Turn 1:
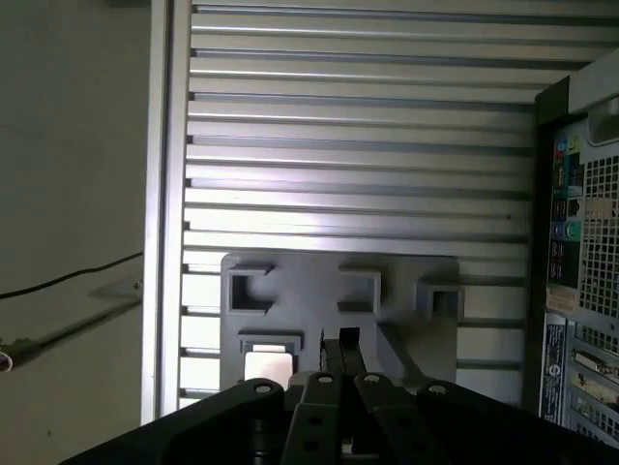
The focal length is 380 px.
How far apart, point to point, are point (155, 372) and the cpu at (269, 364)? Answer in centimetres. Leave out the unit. 11.4
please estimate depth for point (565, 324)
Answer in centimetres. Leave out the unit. 33.1
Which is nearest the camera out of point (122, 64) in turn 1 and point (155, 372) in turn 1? point (155, 372) in turn 1
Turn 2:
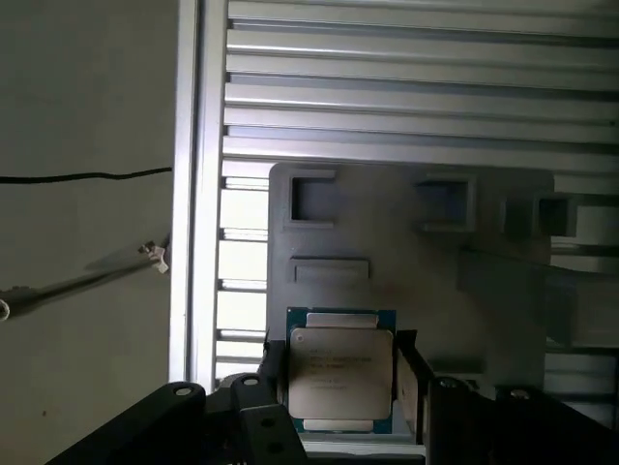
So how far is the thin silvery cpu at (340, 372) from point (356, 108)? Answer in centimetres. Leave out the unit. 20.5
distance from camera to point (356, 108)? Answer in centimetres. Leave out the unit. 29.1
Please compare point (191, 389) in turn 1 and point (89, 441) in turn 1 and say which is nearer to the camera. point (191, 389) in turn 1
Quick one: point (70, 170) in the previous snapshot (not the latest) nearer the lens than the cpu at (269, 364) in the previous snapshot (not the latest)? No
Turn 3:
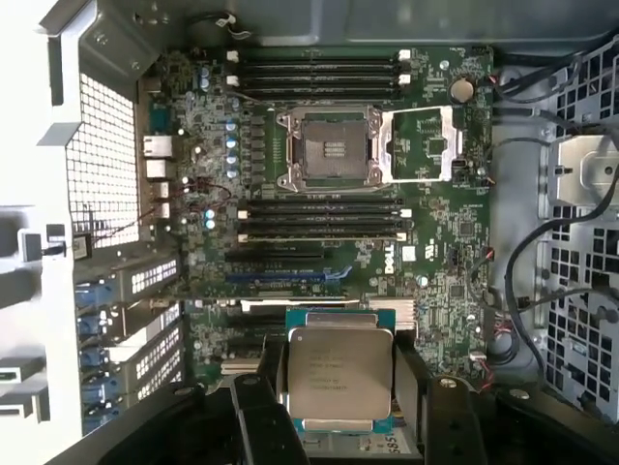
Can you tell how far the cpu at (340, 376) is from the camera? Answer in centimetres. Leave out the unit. 15.6
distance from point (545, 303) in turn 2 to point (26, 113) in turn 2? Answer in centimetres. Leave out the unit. 134.8
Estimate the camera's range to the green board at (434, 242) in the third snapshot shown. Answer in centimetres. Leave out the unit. 35.5
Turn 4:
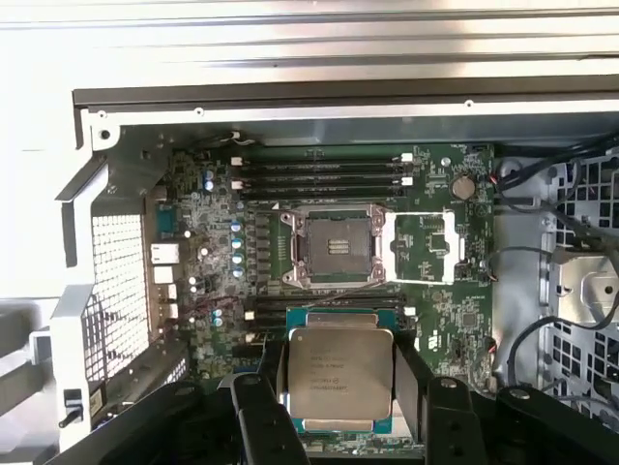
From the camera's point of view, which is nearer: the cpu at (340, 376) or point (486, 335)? cpu at (340, 376)
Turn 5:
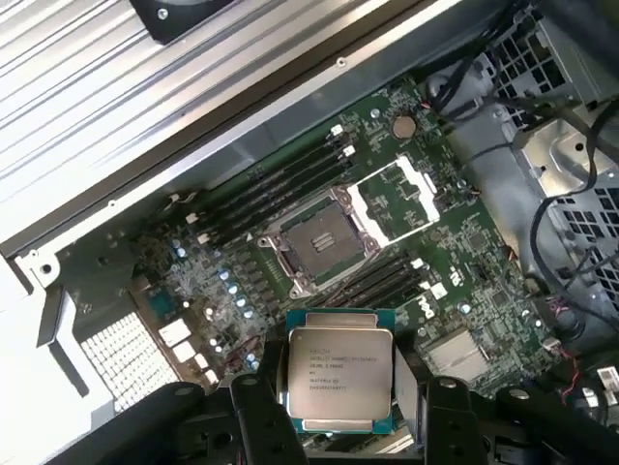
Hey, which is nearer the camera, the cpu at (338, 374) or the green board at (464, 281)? cpu
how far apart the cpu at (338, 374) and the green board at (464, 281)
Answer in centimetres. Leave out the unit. 24.0
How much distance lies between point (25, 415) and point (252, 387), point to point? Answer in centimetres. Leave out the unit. 20.0
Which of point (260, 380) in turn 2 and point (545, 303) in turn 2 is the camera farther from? point (545, 303) in turn 2
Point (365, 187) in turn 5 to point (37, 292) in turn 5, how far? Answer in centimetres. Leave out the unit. 25.4
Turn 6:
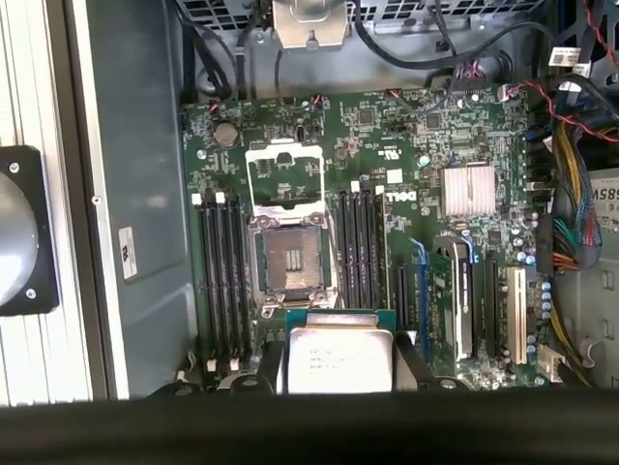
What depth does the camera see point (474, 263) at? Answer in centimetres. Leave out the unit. 34.5
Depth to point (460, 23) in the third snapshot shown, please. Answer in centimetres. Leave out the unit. 30.3
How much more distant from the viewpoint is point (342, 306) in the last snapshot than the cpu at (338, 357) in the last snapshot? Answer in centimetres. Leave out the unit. 16.3
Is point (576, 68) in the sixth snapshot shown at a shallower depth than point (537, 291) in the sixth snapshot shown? Yes
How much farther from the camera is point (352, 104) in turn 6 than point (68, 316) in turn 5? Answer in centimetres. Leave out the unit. 11.6
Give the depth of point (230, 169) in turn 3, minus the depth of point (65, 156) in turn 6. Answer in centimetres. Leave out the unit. 15.7
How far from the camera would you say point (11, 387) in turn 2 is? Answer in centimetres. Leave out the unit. 113.7
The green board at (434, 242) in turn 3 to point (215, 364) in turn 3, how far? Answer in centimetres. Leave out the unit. 23.5
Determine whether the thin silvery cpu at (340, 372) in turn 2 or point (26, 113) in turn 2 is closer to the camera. thin silvery cpu at (340, 372) in turn 2
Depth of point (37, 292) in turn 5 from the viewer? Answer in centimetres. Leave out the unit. 20.4
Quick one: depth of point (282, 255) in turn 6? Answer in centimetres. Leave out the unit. 34.3
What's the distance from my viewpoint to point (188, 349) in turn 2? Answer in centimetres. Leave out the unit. 30.2
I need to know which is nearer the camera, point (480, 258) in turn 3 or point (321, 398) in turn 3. point (321, 398) in turn 3
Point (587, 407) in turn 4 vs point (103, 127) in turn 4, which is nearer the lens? point (103, 127) in turn 4
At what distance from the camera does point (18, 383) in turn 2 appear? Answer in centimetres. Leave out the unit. 113.5
